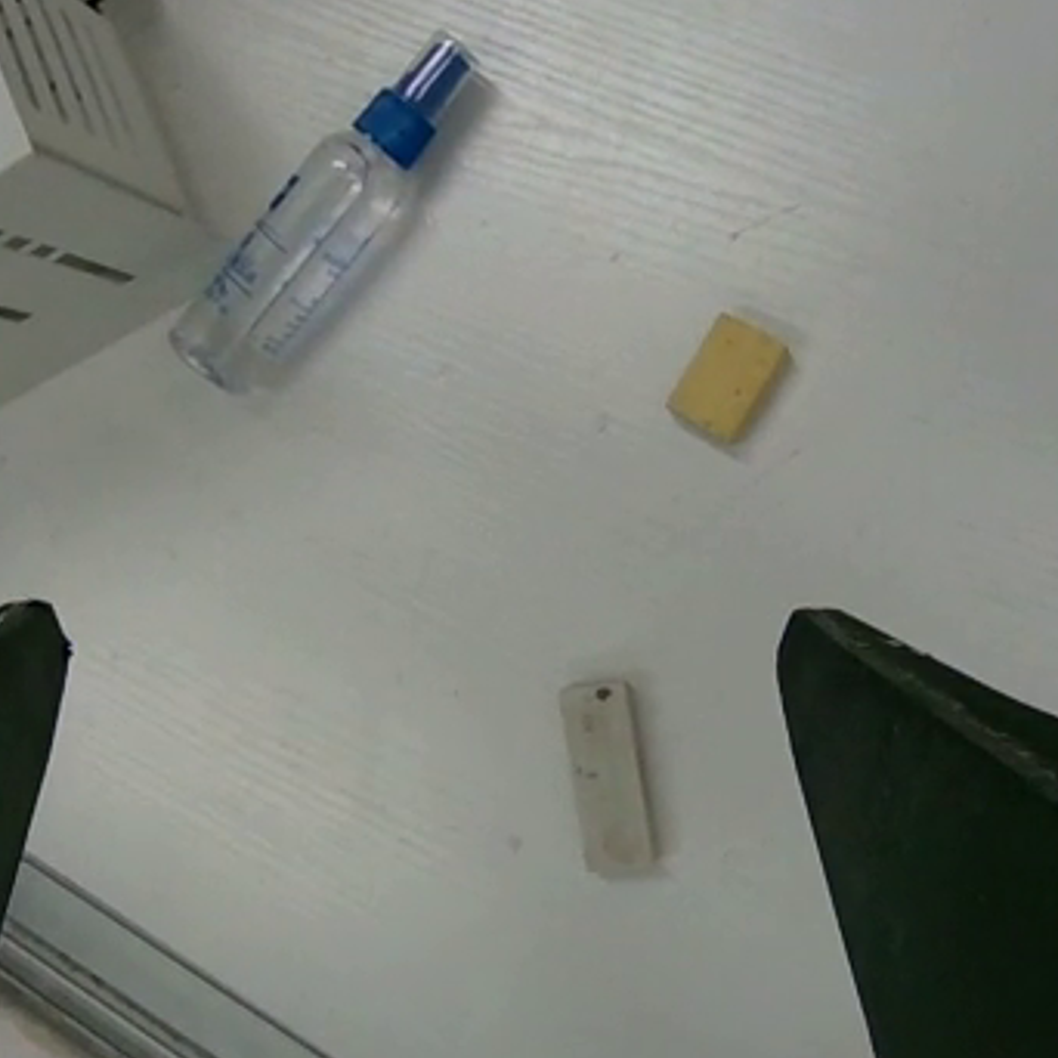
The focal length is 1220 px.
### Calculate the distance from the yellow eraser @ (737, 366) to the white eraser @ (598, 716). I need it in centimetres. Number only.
10.9

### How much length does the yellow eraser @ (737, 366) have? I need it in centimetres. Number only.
3.2

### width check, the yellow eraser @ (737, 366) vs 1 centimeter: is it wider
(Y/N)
Y

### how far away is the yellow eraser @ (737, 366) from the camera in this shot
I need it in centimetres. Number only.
34.7

